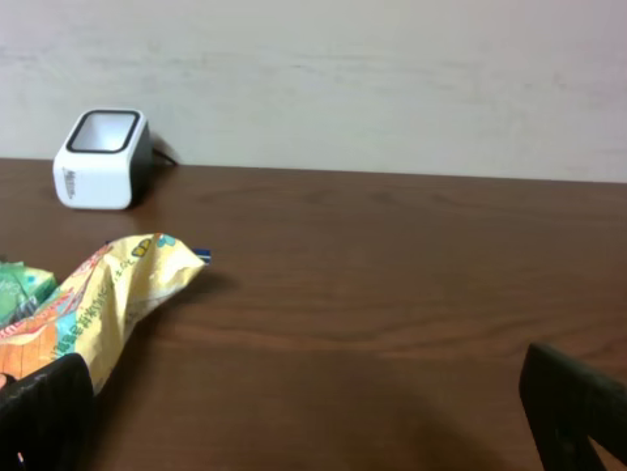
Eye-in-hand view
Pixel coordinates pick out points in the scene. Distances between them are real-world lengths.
Could you work out the distance between the point at (7, 206) and the point at (86, 107)?
Answer: 16.9 centimetres
i need the depth for the point at (372, 62)
Answer: 53.0 centimetres
I want to know how far the point at (60, 312) is from the camera.
Answer: 24.2 centimetres
Which of the two, the point at (86, 107) or the point at (384, 403), is further from the camera?
Answer: the point at (86, 107)
In terms of depth, which comes first from the camera: the point at (7, 206) or the point at (376, 278)?
Answer: the point at (376, 278)
Estimate depth: the point at (387, 441).
Answer: 26.0 centimetres
In the actual world, the point at (376, 278) is how far from the point at (387, 441)?
Answer: 16.4 centimetres
I'm wondering how far the point at (372, 62) is from the point at (384, 403).
Answer: 41.1 centimetres
